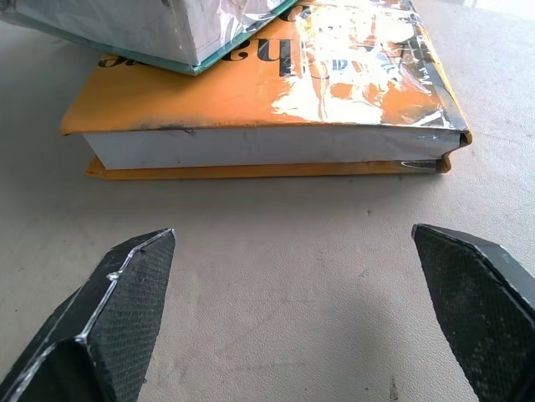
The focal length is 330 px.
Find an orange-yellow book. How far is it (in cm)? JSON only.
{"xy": [267, 100], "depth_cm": 13.4}
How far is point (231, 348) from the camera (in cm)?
10.4
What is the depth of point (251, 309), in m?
0.11
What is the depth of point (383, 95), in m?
0.14
